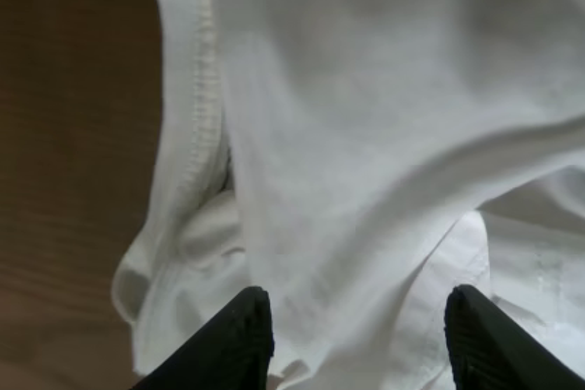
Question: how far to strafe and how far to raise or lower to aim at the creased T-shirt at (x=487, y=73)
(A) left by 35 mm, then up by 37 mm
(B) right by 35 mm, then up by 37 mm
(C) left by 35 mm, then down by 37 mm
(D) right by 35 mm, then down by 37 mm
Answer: (B)

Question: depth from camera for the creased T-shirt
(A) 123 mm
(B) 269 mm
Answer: (A)

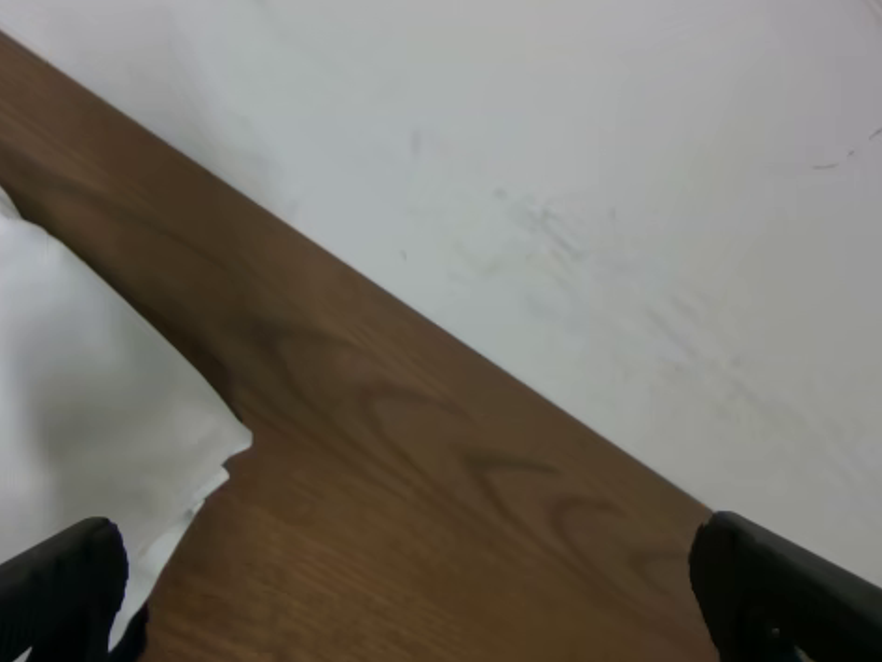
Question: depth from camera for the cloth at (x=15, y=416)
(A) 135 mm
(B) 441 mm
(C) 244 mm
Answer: (C)

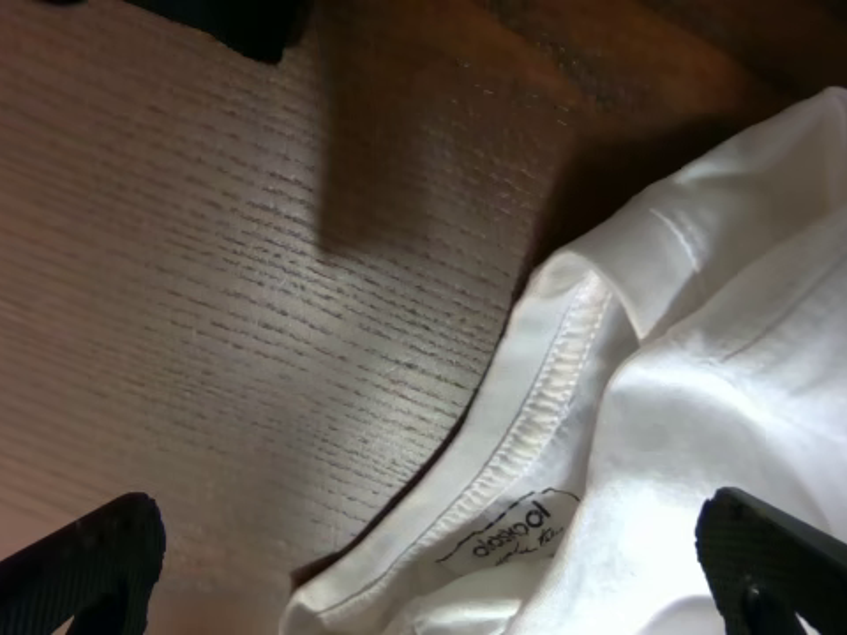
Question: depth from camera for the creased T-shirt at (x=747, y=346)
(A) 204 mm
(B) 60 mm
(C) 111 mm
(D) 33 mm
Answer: (C)

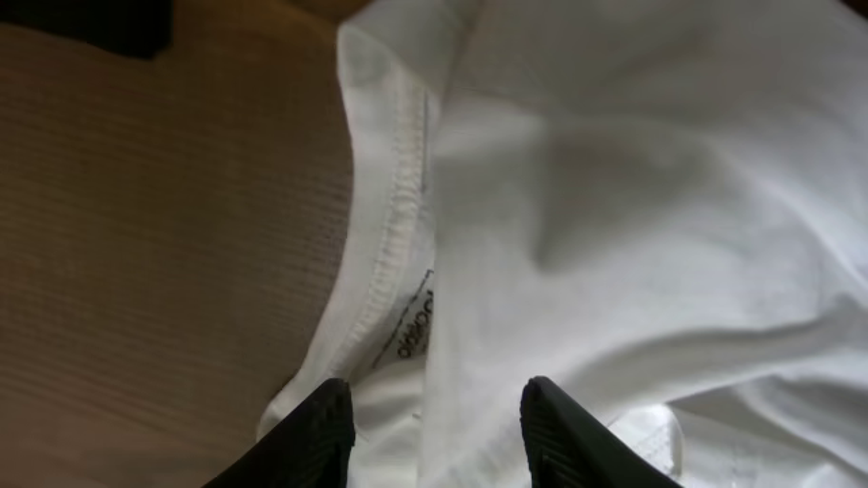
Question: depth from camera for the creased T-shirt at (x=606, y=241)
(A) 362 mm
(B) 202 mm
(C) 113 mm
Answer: (C)

